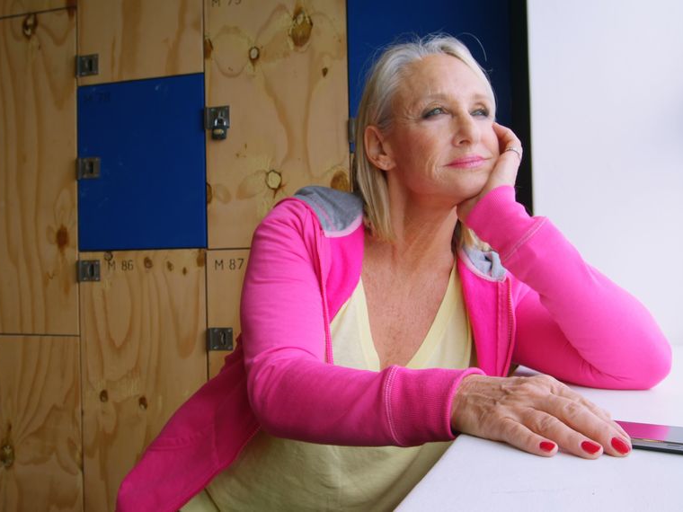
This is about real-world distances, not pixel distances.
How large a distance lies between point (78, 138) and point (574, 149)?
69.3 inches

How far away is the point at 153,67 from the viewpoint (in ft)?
7.59

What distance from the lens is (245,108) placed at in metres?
2.22

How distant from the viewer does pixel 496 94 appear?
2.01 metres

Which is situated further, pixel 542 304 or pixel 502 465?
pixel 542 304

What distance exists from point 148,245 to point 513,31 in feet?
4.60

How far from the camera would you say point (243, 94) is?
2221mm

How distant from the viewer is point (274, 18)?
7.17 feet

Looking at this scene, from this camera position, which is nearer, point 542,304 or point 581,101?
point 542,304

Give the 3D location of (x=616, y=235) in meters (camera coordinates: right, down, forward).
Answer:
(0.62, -0.05, 1.51)

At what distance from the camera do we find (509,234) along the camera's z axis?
3.27 feet

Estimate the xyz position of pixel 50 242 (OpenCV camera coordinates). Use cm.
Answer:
(-110, -5, 243)

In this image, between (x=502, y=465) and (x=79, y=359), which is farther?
(x=79, y=359)

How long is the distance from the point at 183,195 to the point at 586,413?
1850mm

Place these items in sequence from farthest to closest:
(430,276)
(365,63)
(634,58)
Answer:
(365,63)
(634,58)
(430,276)

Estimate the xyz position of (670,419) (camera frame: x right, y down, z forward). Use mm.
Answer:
(391, 195, 793)

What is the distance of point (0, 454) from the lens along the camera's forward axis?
99.1 inches

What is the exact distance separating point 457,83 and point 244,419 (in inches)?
25.9

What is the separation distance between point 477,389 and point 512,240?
1.09ft

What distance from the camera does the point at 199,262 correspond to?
2.26m

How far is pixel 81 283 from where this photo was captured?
2395 millimetres

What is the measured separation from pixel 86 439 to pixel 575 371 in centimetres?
196

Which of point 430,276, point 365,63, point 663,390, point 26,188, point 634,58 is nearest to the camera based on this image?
point 663,390
